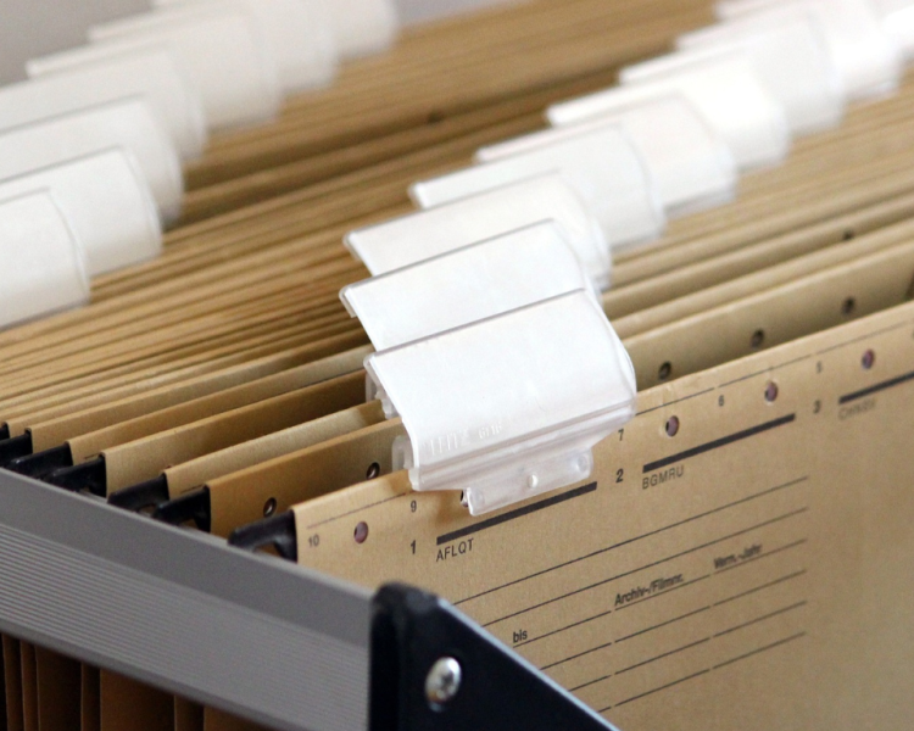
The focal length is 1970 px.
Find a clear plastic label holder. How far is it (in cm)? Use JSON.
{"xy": [507, 401], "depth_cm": 42.0}
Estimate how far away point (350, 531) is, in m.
0.41
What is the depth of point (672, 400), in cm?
45.2
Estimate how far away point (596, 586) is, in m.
0.46
